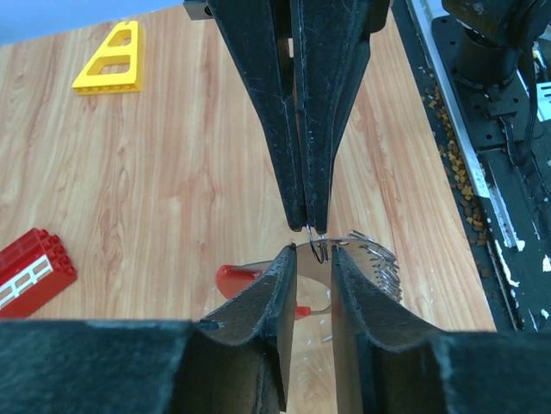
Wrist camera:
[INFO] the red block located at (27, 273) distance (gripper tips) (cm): 40.7
